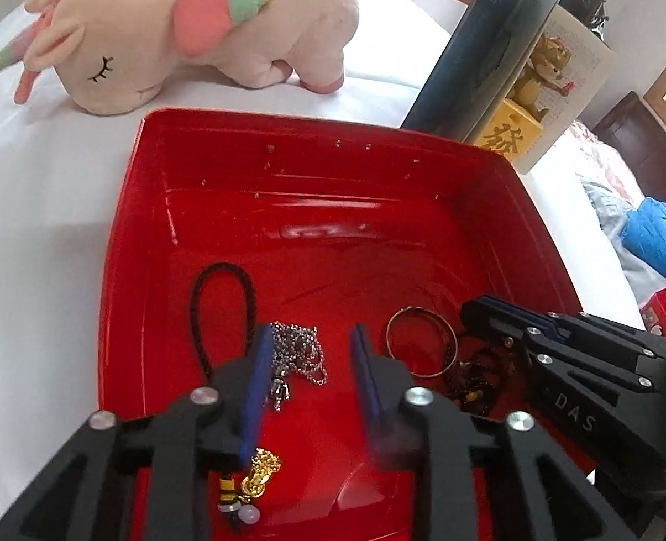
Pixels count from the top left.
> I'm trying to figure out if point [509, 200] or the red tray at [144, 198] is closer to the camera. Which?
red tray at [144, 198]
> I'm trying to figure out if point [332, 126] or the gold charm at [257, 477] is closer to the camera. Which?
gold charm at [257, 477]
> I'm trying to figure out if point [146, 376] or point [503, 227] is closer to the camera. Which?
point [146, 376]
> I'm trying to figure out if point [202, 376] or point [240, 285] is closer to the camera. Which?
point [202, 376]
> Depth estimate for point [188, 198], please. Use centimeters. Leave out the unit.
20.1
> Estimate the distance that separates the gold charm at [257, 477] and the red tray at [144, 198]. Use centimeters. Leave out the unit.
15.3
